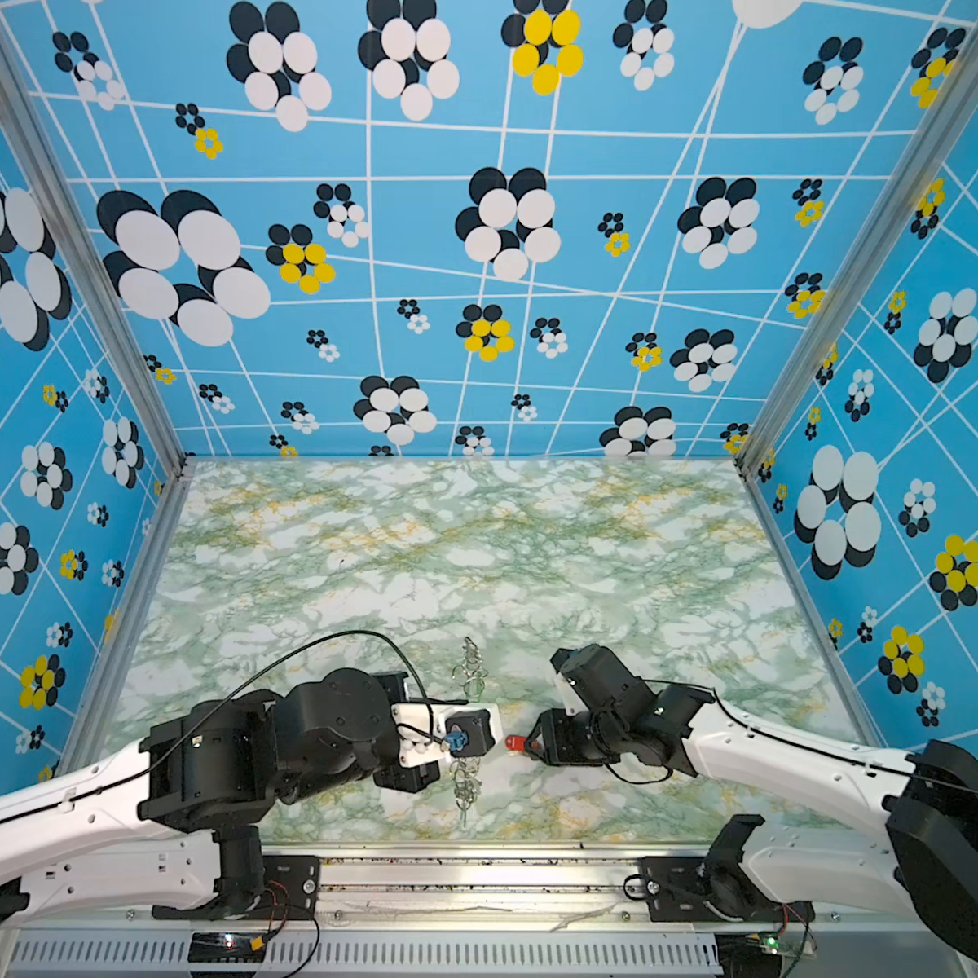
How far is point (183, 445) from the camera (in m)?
1.243
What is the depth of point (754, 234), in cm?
90.6
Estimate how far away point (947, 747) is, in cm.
45.2
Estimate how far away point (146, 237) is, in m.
0.912
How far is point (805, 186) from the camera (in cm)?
85.4
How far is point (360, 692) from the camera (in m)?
0.435
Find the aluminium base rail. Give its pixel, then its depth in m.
(418, 912), 0.737 m
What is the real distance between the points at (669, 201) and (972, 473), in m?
0.540
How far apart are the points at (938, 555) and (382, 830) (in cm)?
83.1
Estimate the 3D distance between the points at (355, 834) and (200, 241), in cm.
88.8
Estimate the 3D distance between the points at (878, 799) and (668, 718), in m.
0.188
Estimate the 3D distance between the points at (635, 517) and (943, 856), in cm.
75.9
